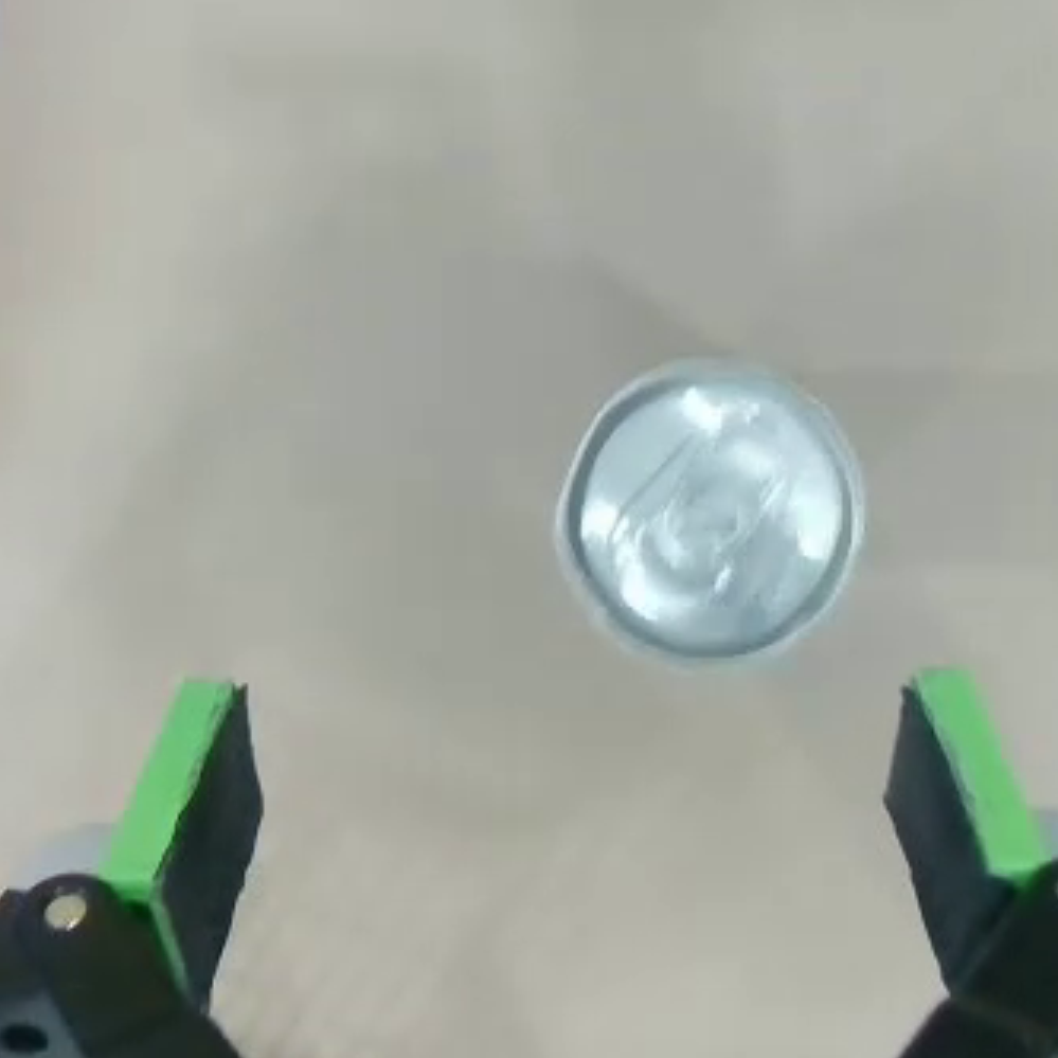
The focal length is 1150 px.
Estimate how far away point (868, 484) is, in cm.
31.2
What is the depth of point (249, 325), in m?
0.365
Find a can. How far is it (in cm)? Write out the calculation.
Location: (716, 503)
Edges: (661, 652), (766, 372)
Size in pixels = √((766 - 661)² + (652 - 372)²) = 299 px
Physical size ≈ 5.3 cm
Depth = focal length · physical size / size in pixels = 1150 · 5.3 / 299 = 20.4 cm
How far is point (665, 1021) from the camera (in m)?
0.322
